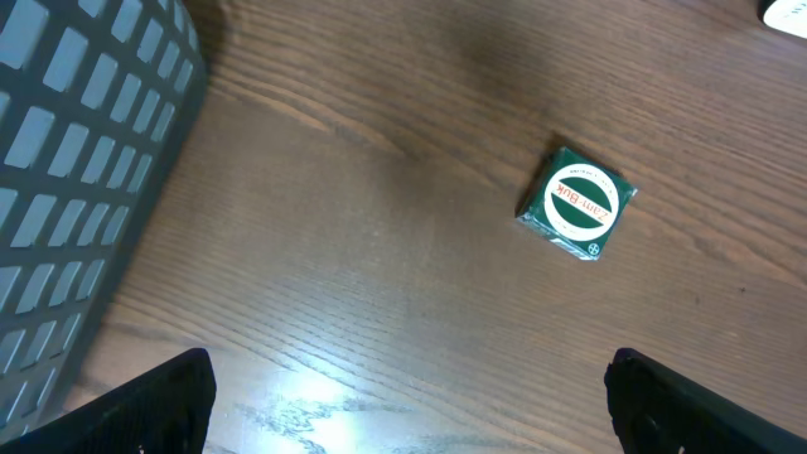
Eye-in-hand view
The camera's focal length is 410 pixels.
(1) Report fingertip-to-small dark green square pack range.
Solution: around 24.1 centimetres
(2) From the fingertips, how far forward (along the gripper axis) is the grey plastic basket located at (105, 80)?
Solution: around 14.0 centimetres
(3) Tell me how to nudge the arm so it's aiming right at the grey plastic basket.
Solution: left by 14.8 centimetres, up by 5.0 centimetres
